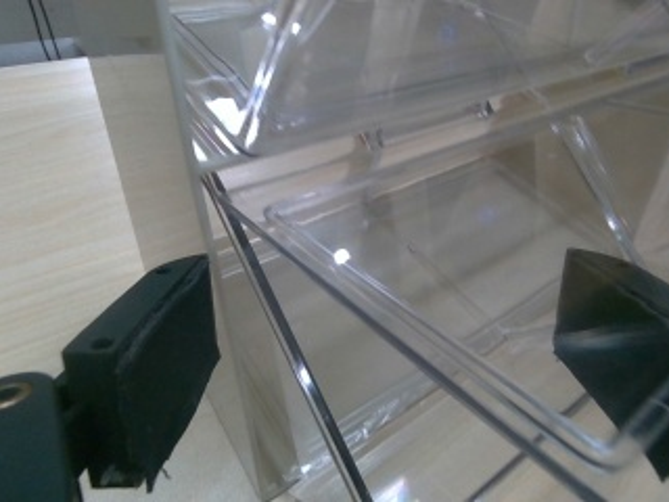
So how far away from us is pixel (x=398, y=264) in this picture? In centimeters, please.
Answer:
approximately 25.3 cm
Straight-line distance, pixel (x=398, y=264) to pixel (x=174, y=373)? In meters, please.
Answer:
approximately 0.186 m
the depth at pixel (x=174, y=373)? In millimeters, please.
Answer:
approximately 79 mm
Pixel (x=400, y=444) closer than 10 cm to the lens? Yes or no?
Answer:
no
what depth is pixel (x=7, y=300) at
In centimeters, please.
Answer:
approximately 20.9 cm
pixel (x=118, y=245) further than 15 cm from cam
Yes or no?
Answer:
yes
